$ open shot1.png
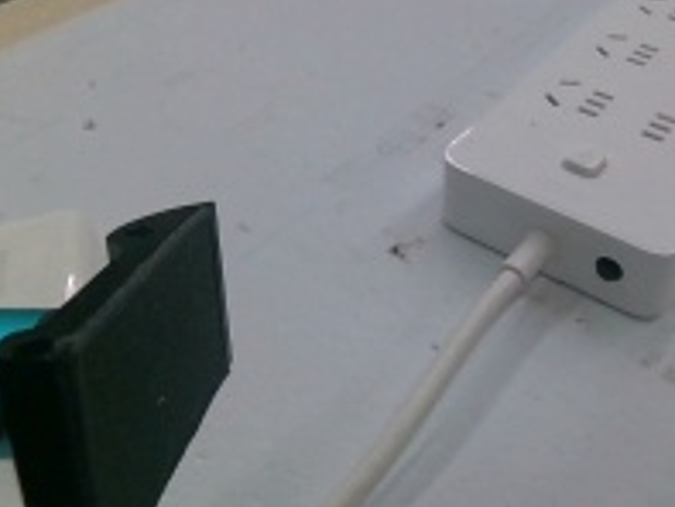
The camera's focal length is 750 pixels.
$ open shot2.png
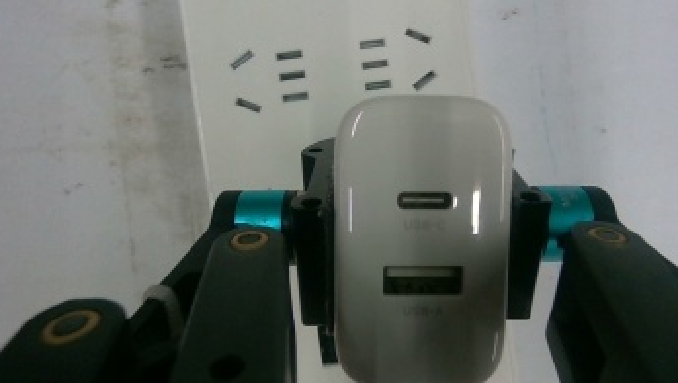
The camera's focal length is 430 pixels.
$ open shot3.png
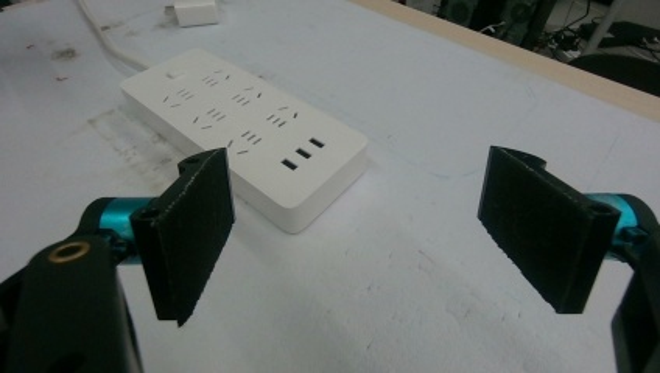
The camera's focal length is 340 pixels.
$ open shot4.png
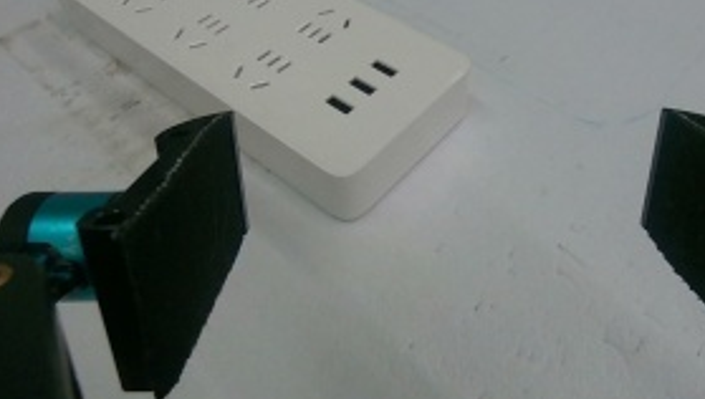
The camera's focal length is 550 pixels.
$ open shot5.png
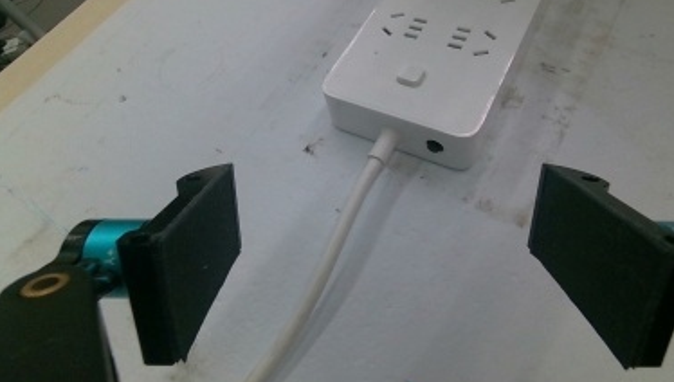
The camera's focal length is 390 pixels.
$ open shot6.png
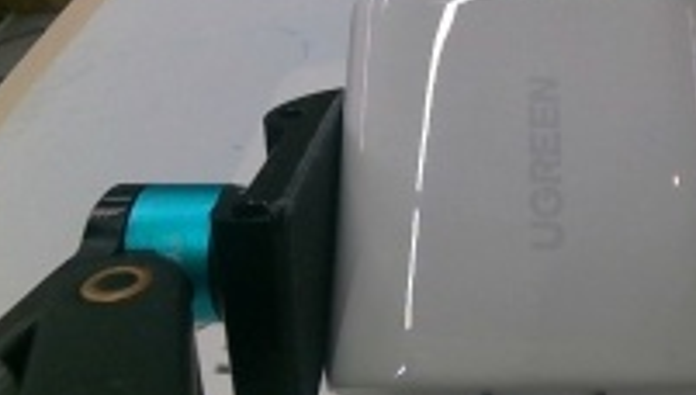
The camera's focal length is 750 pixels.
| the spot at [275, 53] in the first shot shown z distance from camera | 36.4 cm |
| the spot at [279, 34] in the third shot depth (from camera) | 41.5 cm |
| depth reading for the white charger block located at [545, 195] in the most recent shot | 8.2 cm |
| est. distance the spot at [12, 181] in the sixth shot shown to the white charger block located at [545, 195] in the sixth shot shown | 36.7 cm |
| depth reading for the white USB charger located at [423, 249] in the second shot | 8.3 cm |
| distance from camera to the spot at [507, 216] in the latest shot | 8.2 cm |
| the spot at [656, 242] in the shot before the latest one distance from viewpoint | 6.7 cm |
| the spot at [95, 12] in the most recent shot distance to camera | 49.8 cm |
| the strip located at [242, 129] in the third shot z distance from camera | 25.3 cm |
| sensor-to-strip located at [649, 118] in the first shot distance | 25.4 cm |
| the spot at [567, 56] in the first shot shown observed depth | 28.7 cm |
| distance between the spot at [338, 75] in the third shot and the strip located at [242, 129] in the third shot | 14.7 cm |
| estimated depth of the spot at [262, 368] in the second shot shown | 5.2 cm |
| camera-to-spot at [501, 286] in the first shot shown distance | 22.7 cm |
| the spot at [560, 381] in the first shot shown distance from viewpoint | 21.6 cm |
